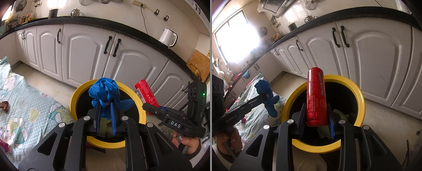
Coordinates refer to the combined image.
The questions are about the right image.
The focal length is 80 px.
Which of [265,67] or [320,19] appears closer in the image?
[320,19]

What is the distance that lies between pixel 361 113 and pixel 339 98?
0.17 metres

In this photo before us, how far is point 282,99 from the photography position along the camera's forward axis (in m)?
0.33

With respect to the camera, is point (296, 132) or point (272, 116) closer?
point (296, 132)

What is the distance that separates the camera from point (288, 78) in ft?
5.19

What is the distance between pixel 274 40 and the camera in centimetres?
172.7

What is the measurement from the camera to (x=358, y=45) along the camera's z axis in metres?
0.34

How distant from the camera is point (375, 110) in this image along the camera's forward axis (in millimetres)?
552

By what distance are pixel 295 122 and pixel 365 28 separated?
424 millimetres

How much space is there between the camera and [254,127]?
0.641 feet

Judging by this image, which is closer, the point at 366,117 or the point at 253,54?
the point at 366,117

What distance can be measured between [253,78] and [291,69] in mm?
909

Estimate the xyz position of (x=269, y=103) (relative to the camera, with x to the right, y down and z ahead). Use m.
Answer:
(-0.096, 0.034, 0.144)

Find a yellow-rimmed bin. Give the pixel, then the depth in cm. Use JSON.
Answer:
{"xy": [361, 100], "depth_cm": 18.9}

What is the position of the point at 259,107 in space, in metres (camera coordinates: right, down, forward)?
(-0.243, 0.090, 0.272)

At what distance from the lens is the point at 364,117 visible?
0.16 m

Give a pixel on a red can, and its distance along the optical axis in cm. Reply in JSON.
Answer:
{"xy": [316, 97], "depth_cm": 10.4}

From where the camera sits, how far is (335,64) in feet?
1.89

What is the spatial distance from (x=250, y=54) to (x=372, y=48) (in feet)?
7.99
